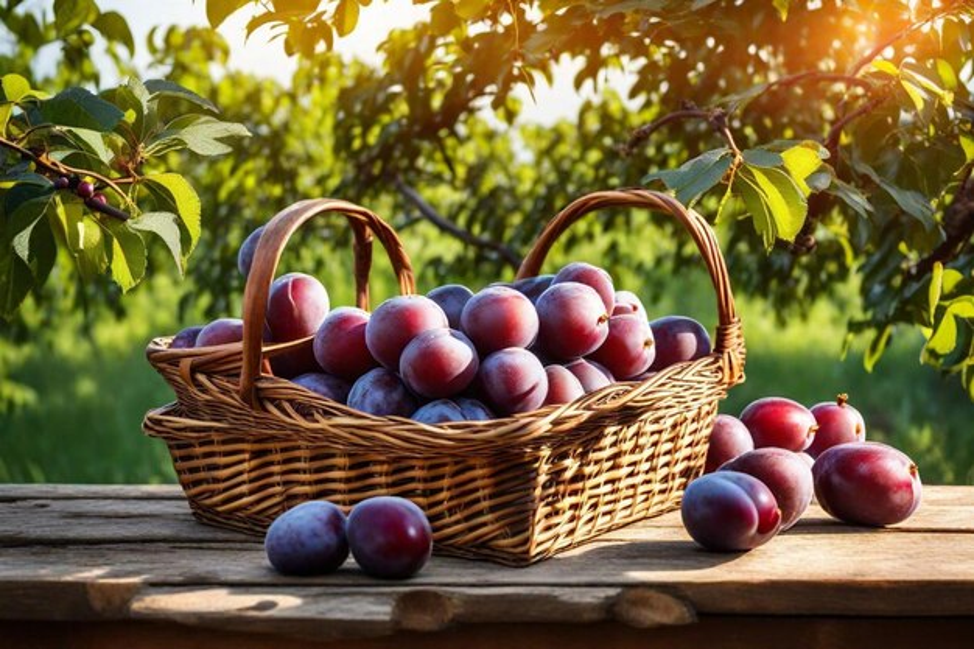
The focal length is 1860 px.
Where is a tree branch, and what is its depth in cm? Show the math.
Pixel: (453, 226)
Edge pixels: (395, 187), (520, 265)
Apparent size = √((520 − 395)² + (265 − 187)²) = 147 px
Physical size ≈ 13.4 cm
Depth = focal length × physical size ÷ apparent size = 1860 × 13.4 ÷ 147 = 169.6 cm
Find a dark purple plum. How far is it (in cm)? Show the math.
Pixel: (867, 483)
Edge pixels: (812, 472), (920, 494)
Apparent size = √((920 − 812)² + (494 − 472)²) = 110 px
Physical size ≈ 6.4 cm
Depth = focal length × physical size ÷ apparent size = 1860 × 6.4 ÷ 110 = 108.2 cm
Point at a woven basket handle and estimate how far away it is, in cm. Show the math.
Pixel: (694, 229)
Edge pixels: (571, 203), (739, 319)
Apparent size = √((739 − 571)² + (319 − 203)²) = 204 px
Physical size ≈ 12.3 cm
Depth = focal length × physical size ÷ apparent size = 1860 × 12.3 ÷ 204 = 112.1 cm
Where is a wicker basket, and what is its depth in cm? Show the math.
Pixel: (456, 461)
Edge pixels: (143, 424), (708, 424)
Apparent size = 708 − 143 = 565 px
Physical size ≈ 31.0 cm
Depth = focal length × physical size ÷ apparent size = 1860 × 31.0 ÷ 565 = 102.1 cm
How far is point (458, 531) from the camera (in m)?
1.00
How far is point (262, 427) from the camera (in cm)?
102.3
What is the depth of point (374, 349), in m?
1.03
